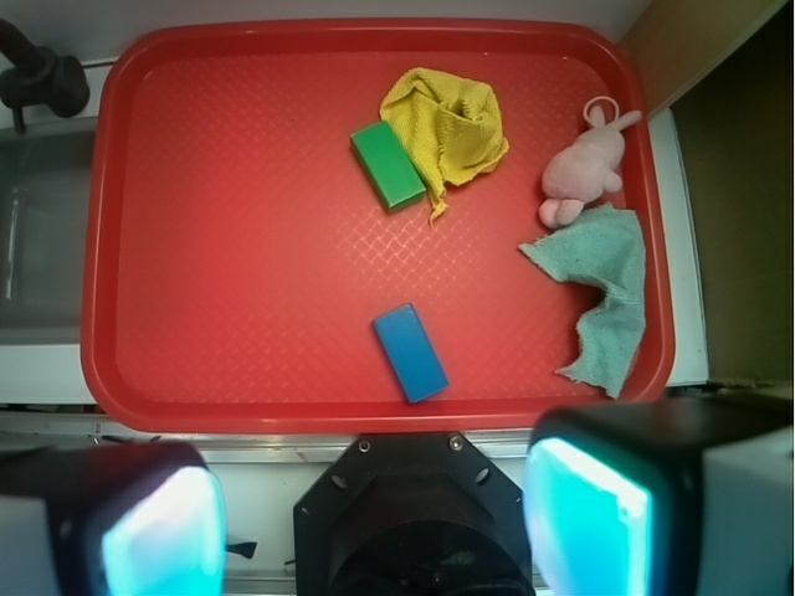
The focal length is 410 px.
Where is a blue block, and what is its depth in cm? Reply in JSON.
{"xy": [410, 353], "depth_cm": 27.7}
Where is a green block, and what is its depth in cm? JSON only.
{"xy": [389, 167], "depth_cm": 29.1}
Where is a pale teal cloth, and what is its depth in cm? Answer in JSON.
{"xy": [625, 270], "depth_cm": 27.3}
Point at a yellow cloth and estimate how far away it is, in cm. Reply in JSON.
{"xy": [452, 123], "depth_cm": 27.7}
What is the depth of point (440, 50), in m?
0.311
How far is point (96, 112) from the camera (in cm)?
30.5
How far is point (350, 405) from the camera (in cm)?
28.4
